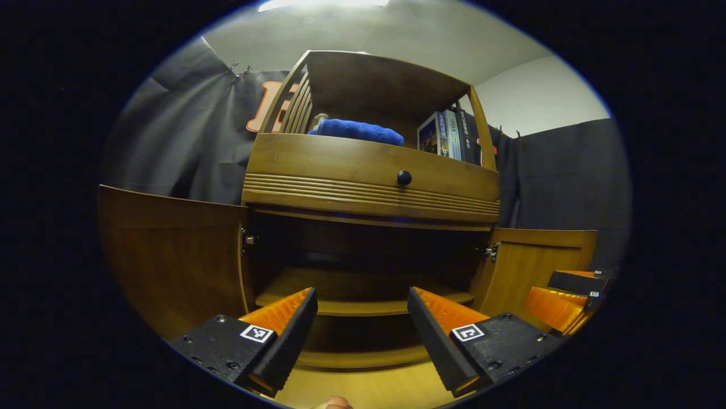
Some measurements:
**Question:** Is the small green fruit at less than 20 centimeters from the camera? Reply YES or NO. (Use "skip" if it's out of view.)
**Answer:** skip

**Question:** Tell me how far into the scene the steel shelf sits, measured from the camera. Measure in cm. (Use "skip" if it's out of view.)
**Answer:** skip

**Question:** Find the black knob. Give the pixel, then the depth in cm. (Use "skip" if it's out of view.)
**Answer:** (404, 178), 29.3 centimeters

**Question:** How far is pixel (210, 210) from the blue towel seen at (357, 130) in cm? (Use "skip" if it's out of view.)
**Answer:** 29.8 centimeters

**Question:** The wooden shoe cabinet seen at (368, 170) is how far from the camera in cm? (Use "skip" if it's out of view.)
**Answer:** 30.1 centimeters

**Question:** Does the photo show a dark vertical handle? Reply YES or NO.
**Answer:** NO

**Question:** Pixel (245, 162) is how far from pixel (284, 288) in cm?
**Answer:** 53.9 centimeters

**Question:** Give me the depth of the inner shelf seen at (351, 287). Measure in cm. (Use "skip" if it's out of view.)
**Answer:** 45.4 centimeters

